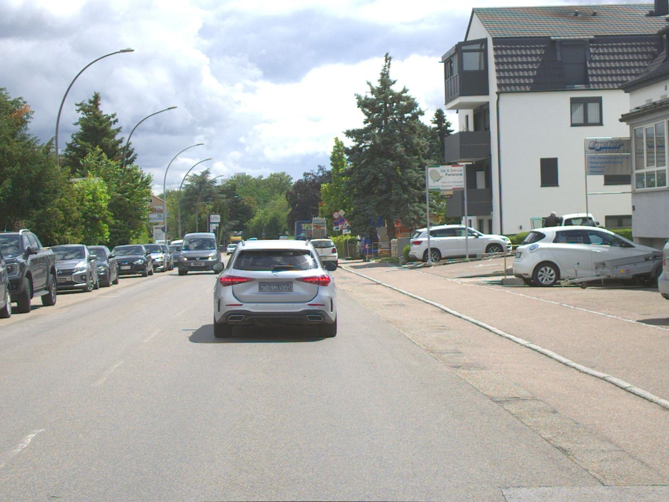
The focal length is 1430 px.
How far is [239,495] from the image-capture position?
8311 mm

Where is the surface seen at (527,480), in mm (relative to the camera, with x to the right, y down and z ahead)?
(1178, 1388, 8773)

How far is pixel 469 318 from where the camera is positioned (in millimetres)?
26069

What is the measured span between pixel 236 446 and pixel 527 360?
7.69 metres

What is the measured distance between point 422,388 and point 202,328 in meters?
9.47

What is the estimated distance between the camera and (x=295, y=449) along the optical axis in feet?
33.5

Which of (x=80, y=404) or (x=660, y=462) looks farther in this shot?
(x=80, y=404)

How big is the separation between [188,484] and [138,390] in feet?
17.8

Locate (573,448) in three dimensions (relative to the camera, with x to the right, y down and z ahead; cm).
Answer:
(169, 138, 1016)

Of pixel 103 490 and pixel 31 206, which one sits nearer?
pixel 103 490

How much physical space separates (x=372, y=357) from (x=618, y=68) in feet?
173

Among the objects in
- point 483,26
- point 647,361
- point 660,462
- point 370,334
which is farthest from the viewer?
point 483,26

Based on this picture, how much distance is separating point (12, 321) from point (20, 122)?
21.6 m

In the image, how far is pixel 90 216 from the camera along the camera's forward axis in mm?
63164

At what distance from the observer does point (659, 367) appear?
15.6m

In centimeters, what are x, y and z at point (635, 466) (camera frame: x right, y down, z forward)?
(196, 140, 937)

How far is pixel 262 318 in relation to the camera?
65.2 ft

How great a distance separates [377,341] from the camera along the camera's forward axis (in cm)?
2013

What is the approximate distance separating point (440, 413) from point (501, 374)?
3.39 meters

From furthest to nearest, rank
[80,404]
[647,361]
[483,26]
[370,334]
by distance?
[483,26] → [370,334] → [647,361] → [80,404]

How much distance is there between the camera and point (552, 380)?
48.3 feet

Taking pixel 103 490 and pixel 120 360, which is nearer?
pixel 103 490

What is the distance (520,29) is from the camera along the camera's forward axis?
6937 centimetres
